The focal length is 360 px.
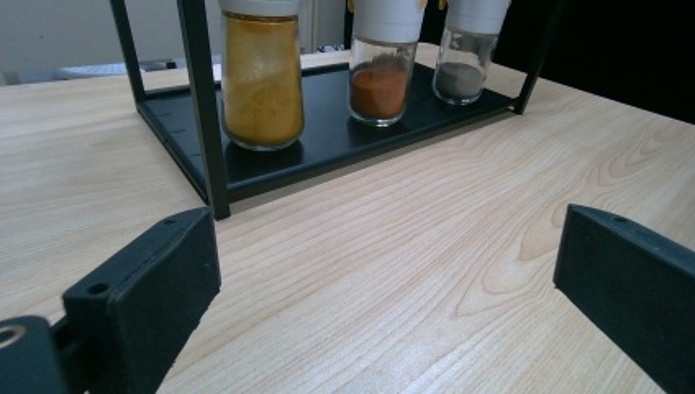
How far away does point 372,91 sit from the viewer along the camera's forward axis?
1.180 ft

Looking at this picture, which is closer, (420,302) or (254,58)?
(420,302)

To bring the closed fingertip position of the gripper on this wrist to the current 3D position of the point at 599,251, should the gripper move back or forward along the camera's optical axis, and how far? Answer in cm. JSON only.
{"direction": "back", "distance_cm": 3.2}

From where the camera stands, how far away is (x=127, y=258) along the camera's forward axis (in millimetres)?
66

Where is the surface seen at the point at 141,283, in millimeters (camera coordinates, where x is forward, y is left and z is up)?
(61, 36, -15)

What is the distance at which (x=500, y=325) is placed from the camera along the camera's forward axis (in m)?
0.20

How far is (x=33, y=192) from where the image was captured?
266mm

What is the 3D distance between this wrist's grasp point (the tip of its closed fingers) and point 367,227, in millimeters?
155

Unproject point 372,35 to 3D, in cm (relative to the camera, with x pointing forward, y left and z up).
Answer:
(33.5, -2.3, 15.3)

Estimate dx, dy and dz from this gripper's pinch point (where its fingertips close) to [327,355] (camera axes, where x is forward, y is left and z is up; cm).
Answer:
(6.8, 2.0, -7.3)

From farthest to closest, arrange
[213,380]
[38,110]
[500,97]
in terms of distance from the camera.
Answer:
[500,97] → [38,110] → [213,380]

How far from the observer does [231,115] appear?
301 millimetres

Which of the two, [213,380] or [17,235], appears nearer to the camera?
[213,380]

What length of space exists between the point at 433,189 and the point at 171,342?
27.3cm

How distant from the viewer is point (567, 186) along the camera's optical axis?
0.34m

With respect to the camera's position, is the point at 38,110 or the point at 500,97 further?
the point at 500,97

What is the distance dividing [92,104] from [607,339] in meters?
0.51

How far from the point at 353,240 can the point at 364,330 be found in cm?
7.3

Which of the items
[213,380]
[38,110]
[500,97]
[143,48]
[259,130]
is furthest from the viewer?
[143,48]

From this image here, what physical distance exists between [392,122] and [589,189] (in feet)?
0.66

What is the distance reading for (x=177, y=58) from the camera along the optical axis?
1.53 m

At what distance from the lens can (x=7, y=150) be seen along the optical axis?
12.20 inches

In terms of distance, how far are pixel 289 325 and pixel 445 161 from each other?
236 millimetres

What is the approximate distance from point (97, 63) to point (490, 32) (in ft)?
5.15

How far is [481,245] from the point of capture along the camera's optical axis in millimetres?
261

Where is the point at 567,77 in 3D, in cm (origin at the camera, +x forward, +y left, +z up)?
(83.4, -51.9, 28.2)

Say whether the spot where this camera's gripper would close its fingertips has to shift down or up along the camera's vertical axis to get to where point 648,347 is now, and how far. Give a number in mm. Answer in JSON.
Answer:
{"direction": "down", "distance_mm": 22}
